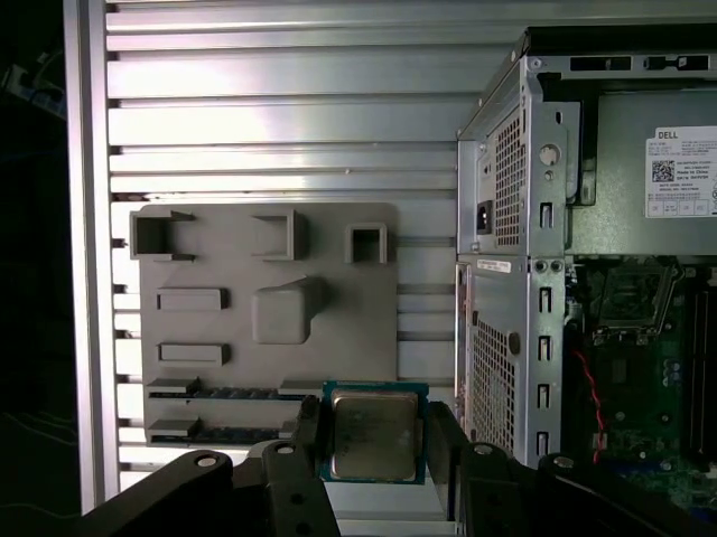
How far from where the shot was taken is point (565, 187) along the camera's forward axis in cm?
19.6

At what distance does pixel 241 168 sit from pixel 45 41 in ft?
4.064

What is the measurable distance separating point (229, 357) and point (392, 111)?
24.8 cm

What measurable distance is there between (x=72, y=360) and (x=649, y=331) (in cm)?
138.7

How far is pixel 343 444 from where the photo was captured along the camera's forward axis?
154 millimetres

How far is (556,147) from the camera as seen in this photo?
0.642 ft

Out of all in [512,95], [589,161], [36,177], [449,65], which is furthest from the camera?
[36,177]

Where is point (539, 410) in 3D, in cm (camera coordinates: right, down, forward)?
(8.4, 6.1, 20.1)

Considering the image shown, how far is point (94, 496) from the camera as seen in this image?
0.393m

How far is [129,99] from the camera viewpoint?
0.377m

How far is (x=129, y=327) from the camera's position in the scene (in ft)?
1.267

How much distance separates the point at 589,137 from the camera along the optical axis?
19.7 centimetres

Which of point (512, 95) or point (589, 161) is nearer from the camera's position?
point (589, 161)

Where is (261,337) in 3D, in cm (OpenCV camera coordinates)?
(-5.0, 3.2, 23.3)

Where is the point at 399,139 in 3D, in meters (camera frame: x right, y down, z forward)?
(0.036, -0.114, 0.367)

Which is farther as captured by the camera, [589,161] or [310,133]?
[310,133]

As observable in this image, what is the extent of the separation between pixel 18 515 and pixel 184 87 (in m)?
1.514

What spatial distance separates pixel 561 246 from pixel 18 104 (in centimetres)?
150.3

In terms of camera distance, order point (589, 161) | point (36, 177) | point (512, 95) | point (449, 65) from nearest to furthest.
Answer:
point (589, 161)
point (512, 95)
point (449, 65)
point (36, 177)

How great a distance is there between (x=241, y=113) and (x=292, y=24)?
85 millimetres

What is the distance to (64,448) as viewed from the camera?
4.158ft

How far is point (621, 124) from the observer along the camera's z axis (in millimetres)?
207

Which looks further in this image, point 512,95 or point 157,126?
point 157,126
